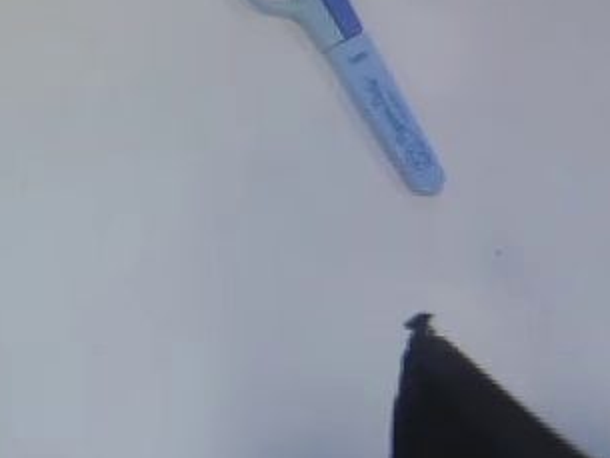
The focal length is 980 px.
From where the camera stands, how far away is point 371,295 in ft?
1.234

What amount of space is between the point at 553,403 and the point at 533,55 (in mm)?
138

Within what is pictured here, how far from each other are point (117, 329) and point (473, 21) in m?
0.193

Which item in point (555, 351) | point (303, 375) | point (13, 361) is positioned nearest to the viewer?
point (13, 361)

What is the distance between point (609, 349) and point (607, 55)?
12.1 cm

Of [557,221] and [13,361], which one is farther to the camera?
[557,221]

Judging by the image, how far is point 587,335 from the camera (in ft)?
1.308

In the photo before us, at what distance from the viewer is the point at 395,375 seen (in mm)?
373

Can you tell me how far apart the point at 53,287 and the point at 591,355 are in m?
0.204

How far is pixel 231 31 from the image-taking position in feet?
1.248

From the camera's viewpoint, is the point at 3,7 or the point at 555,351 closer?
the point at 3,7

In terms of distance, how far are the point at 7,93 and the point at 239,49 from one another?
0.092m

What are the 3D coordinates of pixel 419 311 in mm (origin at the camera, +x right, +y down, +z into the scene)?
(42, 30, 381)

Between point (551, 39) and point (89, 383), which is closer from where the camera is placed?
point (89, 383)

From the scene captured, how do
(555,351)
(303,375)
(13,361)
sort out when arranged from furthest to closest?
1. (555,351)
2. (303,375)
3. (13,361)

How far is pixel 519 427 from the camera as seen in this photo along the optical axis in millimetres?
100

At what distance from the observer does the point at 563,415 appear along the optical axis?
390 millimetres

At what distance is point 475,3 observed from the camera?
415mm

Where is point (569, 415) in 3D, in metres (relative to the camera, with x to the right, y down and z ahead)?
(0.096, 0.068, 0.390)

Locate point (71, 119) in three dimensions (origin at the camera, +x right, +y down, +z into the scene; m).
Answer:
(-0.086, -0.040, 0.354)

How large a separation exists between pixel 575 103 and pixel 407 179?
0.084m

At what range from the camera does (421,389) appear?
0.368ft

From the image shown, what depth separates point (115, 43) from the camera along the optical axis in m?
0.365
